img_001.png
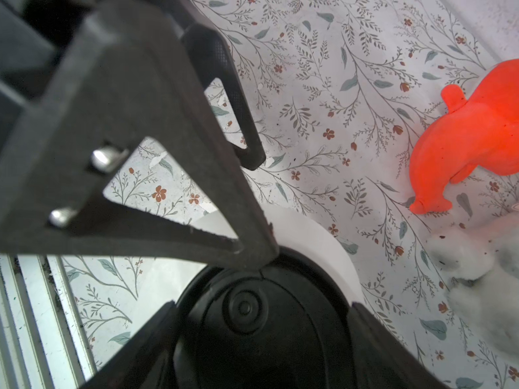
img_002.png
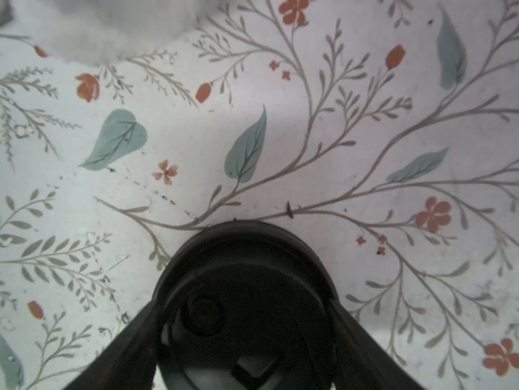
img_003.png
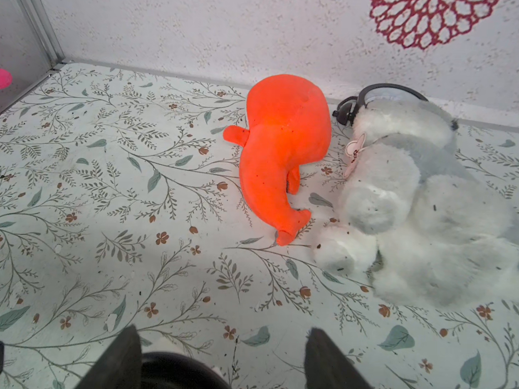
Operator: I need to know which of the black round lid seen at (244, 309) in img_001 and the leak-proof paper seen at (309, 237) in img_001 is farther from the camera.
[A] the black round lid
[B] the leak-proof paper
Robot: B
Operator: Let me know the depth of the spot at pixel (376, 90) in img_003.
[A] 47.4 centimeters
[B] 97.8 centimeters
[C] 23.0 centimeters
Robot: A
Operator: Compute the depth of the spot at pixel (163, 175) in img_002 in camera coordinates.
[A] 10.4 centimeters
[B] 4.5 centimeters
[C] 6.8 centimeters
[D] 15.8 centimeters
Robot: A
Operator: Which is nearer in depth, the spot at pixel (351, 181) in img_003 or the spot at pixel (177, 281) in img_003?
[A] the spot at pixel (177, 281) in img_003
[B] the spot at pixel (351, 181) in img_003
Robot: B
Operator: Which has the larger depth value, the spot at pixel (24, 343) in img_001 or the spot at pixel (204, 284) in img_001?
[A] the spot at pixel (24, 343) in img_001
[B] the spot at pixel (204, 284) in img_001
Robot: A
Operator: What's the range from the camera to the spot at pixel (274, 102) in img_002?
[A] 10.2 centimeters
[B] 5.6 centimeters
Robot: A
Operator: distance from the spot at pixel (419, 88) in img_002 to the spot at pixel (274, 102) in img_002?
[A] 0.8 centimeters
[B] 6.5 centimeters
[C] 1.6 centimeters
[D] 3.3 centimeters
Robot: B
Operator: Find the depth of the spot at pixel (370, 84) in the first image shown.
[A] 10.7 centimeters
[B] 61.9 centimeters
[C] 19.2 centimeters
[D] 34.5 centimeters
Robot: D
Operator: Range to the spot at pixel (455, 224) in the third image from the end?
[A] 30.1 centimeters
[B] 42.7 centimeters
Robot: A
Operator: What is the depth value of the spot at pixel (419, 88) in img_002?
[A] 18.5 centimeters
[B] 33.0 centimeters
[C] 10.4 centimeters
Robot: C
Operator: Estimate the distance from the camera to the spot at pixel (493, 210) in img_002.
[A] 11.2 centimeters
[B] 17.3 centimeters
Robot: A
